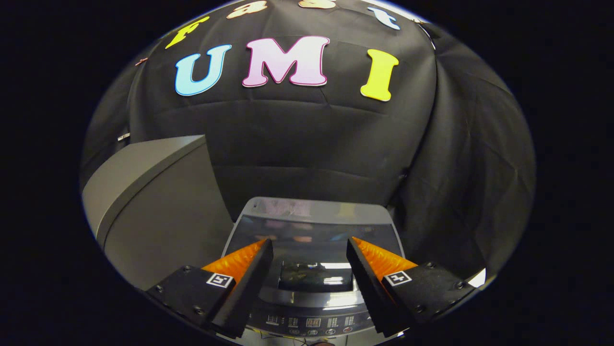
Which one is more in the foreground, the spot at pixel x=347, y=141 or the spot at pixel x=345, y=85?
The closer one is the spot at pixel x=345, y=85.

How far is it from the spot at pixel x=240, y=161 over to the spot at pixel x=395, y=123?
Roughly 29.9 inches.

Let me check the distance from the spot at pixel x=378, y=188 to the spot at pixel x=347, y=141.
That's roughly 14.0 inches.

i need the depth for the spot at pixel x=398, y=183
Close to 31.3 inches.

